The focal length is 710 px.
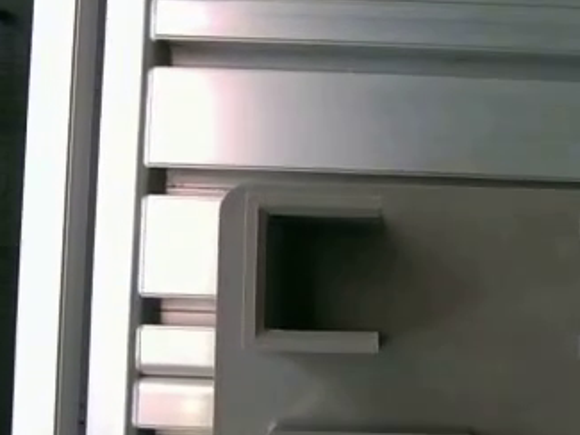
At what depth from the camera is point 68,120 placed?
228 mm

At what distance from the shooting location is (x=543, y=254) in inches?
7.97

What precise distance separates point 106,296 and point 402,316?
0.09 meters

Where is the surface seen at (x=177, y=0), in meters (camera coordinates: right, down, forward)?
(-0.034, -0.067, 0.230)

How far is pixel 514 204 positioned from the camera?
20.5cm

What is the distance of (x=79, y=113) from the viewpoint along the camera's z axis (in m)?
0.23

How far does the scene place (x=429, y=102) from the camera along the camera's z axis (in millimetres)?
217

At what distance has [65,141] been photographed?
0.745 ft

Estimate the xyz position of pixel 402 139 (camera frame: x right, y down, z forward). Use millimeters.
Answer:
(35, -24, 217)

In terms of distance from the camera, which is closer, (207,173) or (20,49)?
(207,173)

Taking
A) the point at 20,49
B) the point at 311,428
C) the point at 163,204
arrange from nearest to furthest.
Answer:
1. the point at 311,428
2. the point at 163,204
3. the point at 20,49

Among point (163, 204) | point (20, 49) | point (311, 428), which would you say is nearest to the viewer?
point (311, 428)

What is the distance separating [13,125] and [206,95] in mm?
1004

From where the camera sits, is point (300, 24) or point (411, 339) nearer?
point (411, 339)

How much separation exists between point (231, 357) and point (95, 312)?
4.5 centimetres

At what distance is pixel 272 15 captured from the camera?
227 mm

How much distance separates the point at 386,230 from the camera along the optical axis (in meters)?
0.21

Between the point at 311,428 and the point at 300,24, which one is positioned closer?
the point at 311,428

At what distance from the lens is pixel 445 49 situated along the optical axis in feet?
0.72

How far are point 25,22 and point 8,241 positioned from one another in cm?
33.7

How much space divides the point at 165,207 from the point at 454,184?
8.9 centimetres

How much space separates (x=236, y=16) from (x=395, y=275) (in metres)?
0.09

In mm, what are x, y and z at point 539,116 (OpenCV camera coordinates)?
(77, -31, 213)
